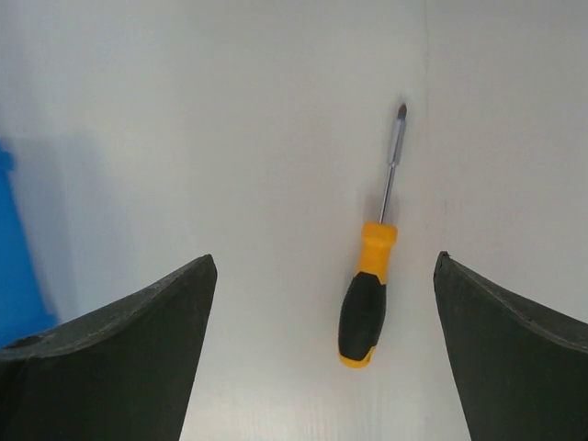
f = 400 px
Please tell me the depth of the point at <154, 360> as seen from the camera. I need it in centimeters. ~10.0 centimeters.
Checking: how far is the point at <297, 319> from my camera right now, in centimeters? ~31.6 centimeters.
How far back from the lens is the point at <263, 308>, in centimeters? ~31.9 centimeters.
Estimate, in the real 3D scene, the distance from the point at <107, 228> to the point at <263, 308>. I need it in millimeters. ~142 millimeters.
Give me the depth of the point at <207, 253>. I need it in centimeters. ~32.2 centimeters.
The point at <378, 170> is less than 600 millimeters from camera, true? Yep.
